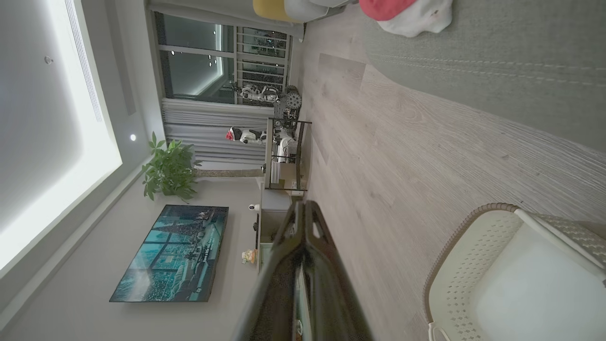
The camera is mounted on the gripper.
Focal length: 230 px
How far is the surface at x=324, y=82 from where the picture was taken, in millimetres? 2010 millimetres or so.
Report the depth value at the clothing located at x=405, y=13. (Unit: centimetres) About 28.8 centimetres from the camera.
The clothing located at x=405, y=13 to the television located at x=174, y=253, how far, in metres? Roughly 2.629 metres in a straight line.
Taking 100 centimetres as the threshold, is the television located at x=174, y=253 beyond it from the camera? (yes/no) Yes
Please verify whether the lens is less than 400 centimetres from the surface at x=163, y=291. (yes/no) Yes
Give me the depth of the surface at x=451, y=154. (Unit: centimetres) 62.9 centimetres from the camera.
